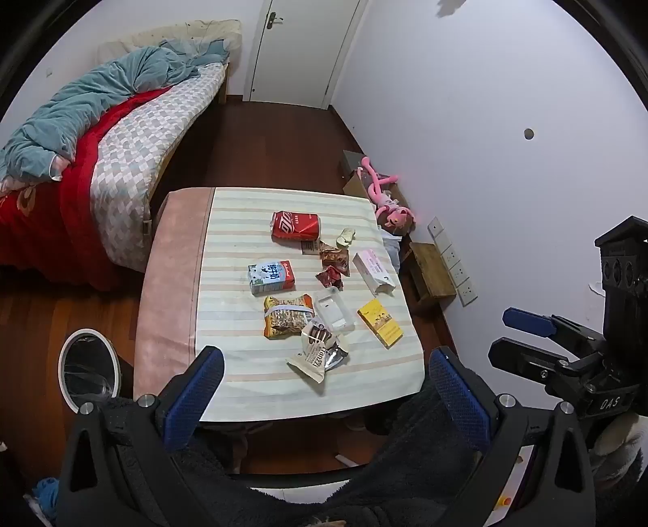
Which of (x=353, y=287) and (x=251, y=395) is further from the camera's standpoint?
(x=353, y=287)

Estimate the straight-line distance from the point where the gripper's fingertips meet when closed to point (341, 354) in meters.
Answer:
0.314

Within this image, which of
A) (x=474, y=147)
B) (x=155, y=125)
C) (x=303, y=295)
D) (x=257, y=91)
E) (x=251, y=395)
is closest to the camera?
(x=251, y=395)

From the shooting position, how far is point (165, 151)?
1.964 feet

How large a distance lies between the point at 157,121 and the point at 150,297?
30.29 inches

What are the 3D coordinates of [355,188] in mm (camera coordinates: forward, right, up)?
(1272, 162, 464)

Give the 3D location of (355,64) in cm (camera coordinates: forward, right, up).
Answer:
(163.2, 27.2, 190.2)

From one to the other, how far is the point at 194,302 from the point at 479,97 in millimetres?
1270

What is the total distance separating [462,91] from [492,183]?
0.496 metres

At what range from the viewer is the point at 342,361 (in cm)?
44.9

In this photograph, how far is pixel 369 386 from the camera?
1.420 ft

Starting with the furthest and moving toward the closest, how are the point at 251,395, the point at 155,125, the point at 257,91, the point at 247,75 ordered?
the point at 257,91
the point at 247,75
the point at 155,125
the point at 251,395

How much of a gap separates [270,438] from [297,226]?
654 millimetres

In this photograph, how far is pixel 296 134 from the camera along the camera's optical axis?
69.31 inches

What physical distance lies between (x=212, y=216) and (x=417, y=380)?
594 millimetres

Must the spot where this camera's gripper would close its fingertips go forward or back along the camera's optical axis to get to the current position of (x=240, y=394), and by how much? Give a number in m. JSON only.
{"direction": "forward", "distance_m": 0.234}

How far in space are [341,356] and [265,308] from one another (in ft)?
0.550

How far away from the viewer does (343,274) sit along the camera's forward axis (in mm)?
560

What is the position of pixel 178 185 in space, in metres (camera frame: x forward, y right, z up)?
(1.140, -0.817, 0.500)

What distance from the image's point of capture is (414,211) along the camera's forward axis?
1.237 meters

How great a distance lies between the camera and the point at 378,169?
1529 mm

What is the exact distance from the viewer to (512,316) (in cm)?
18.6

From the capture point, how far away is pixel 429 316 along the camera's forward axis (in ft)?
3.662

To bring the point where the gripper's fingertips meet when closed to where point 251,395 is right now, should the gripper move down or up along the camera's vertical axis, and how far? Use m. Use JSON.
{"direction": "down", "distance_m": 0.167}

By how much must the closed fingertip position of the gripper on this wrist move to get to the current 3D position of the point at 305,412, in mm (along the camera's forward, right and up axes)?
(248, -33, -199)

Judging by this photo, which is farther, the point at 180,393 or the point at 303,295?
the point at 303,295

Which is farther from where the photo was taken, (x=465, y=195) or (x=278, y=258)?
(x=465, y=195)
